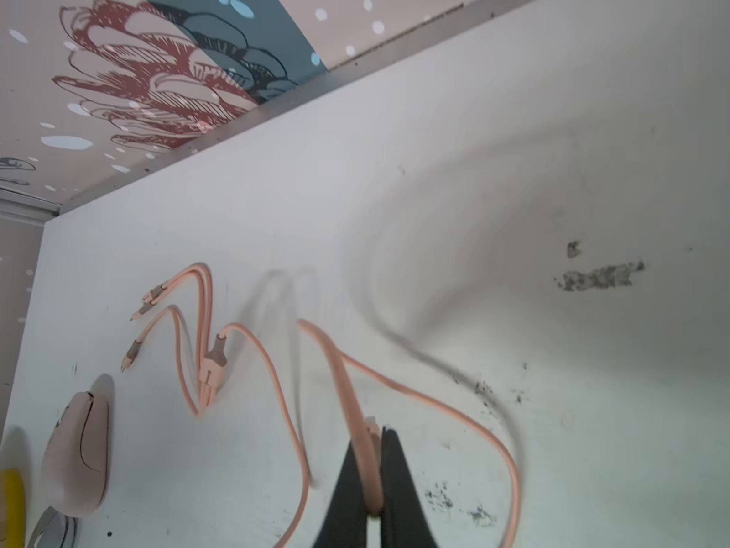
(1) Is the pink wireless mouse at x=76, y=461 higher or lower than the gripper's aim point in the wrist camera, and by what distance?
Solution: The tool-frame vertical offset from the gripper line to the pink wireless mouse at x=76, y=461 comes out to 196 millimeters down.
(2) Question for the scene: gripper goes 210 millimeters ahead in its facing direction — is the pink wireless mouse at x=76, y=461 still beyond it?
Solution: no
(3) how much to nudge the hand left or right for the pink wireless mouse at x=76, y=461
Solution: The left-right offset of the pink wireless mouse at x=76, y=461 with respect to the end effector is 287 millimeters to the left.
